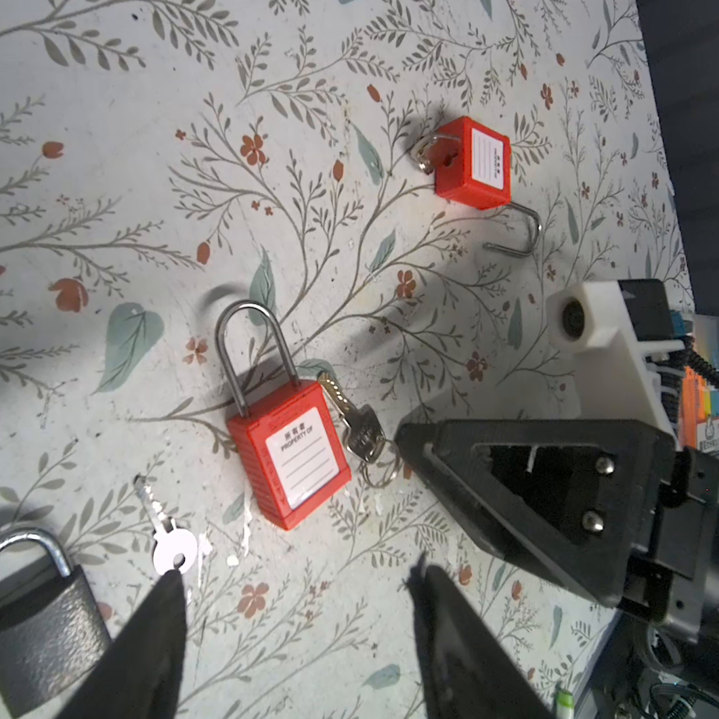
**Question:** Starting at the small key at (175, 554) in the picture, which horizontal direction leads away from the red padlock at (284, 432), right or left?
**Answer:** Left.

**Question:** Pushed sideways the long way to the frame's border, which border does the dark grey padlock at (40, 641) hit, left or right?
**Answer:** Right.

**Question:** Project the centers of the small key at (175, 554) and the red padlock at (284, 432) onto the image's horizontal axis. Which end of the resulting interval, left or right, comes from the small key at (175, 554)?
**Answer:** Left.

